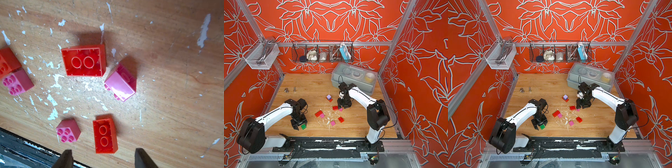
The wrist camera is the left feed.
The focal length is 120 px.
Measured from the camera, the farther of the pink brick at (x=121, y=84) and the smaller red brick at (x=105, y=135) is the smaller red brick.
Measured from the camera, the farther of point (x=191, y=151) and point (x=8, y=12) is point (x=191, y=151).
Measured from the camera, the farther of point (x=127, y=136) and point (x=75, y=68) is point (x=127, y=136).
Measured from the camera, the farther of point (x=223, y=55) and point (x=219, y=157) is point (x=219, y=157).
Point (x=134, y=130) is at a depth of 7.6 inches.
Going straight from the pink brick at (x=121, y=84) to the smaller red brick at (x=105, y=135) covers 4.0 inches.
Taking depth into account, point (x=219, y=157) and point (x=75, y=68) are 9.4 inches apart.
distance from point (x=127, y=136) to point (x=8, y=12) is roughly 9.8 inches
